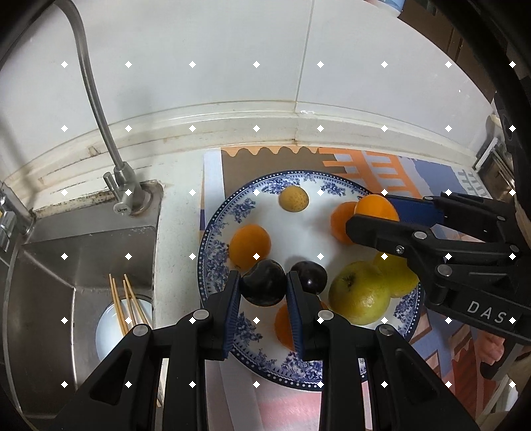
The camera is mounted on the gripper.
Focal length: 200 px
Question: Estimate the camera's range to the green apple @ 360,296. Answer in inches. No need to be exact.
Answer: Its depth is about 5 in.

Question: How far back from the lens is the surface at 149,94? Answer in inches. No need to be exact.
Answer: 7 in, roughly.

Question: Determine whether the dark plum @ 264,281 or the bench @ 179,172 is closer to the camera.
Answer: That would be the dark plum.

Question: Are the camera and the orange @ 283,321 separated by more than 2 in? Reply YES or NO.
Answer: YES

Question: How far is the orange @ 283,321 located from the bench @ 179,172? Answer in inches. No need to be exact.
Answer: About 8 in, straight-line.

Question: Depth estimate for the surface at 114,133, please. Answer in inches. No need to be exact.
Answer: Around 8 in.

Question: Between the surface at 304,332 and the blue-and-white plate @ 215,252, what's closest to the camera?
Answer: Looks like the surface at 304,332.

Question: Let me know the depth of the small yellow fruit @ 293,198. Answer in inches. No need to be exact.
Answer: That's 7 in.

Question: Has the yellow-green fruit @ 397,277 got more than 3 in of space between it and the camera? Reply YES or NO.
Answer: YES

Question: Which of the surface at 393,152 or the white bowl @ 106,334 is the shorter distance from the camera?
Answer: The white bowl @ 106,334 is closest.

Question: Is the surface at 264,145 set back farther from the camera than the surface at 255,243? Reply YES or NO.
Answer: YES

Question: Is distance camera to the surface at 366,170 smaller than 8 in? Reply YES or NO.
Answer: NO

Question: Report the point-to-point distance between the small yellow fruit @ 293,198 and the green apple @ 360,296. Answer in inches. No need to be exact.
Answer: I'd say 4 in.

